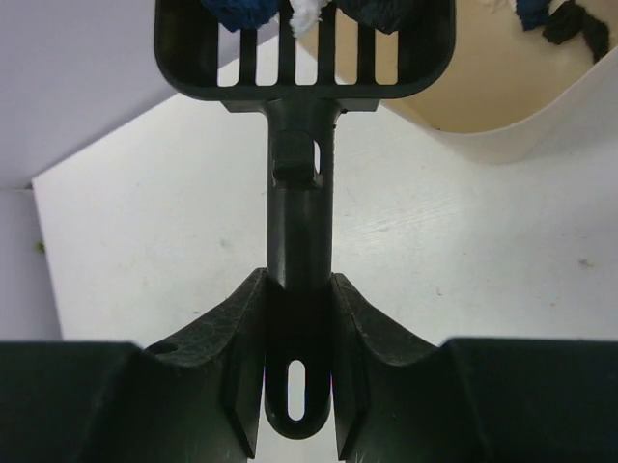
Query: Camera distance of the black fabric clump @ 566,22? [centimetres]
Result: 37
